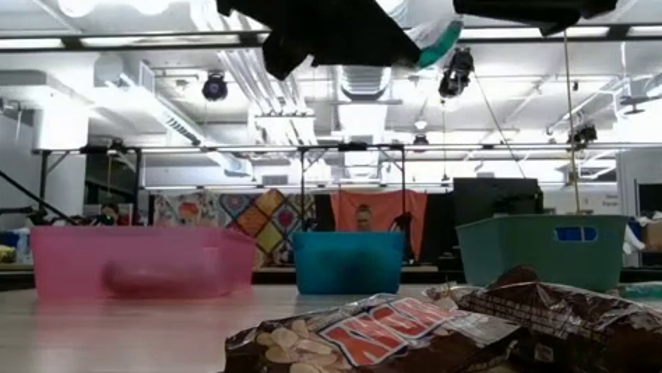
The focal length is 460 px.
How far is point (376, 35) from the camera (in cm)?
32.0
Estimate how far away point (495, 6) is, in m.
0.326
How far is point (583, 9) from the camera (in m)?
0.351
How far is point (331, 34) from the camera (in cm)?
29.7
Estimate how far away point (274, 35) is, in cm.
33.3
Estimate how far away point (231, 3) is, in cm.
31.2
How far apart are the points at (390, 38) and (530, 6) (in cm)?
10.2
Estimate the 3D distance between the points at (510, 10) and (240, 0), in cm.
18.9
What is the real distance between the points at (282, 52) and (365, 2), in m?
0.088
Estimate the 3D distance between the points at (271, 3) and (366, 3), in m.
0.065
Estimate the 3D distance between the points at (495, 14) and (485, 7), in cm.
1.0
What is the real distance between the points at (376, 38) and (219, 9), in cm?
11.4
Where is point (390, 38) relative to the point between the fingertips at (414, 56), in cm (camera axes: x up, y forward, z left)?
0.8, -1.6, 2.0
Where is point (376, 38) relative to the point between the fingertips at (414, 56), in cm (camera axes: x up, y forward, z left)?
0.5, -2.2, 3.0
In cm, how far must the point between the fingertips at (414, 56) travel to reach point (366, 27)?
4.5
